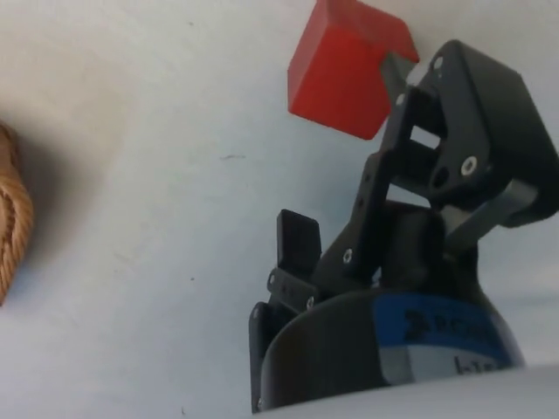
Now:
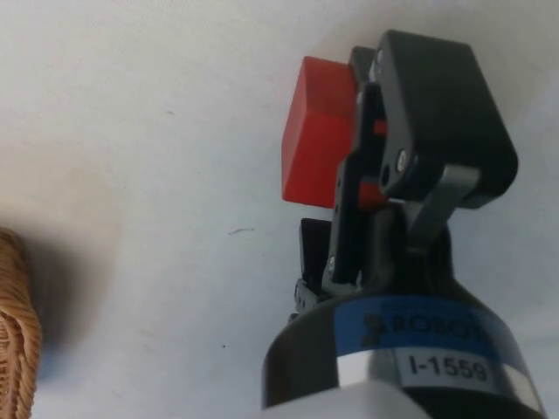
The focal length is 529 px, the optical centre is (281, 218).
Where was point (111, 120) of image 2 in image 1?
[133, 23]
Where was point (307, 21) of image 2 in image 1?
out of view
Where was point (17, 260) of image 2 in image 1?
[12, 153]
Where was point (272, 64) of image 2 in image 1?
out of view
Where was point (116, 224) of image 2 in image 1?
[115, 134]
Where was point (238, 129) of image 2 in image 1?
[250, 51]
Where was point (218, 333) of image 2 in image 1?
[191, 264]
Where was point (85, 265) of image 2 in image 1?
[74, 174]
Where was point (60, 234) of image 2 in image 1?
[57, 136]
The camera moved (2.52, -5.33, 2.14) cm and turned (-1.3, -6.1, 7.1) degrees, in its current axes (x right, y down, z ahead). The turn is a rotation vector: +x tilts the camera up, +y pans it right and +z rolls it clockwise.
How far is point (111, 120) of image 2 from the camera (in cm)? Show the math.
In image 1: (133, 23)
Lens distortion: small
Corrected for the turn = (133, 23) rotated by (1.3, 6.1, -7.1) degrees = (168, 31)
Shift in y = 31 - 120 = -89 px
Pixels from centre = 31 - 218 = -187 px
Depth = (focal length * move down - pixels from centre * move ahead) / shift = (529 * (-5.33) - (-187) * 2.14) / (-89) = (-2819.57 - (-400.18)) / (-89) = -2419.39 / (-89) = 27.2 cm
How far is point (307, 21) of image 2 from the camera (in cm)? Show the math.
In image 1: out of view, so can't triangulate
Depth ≈ 23.8 cm
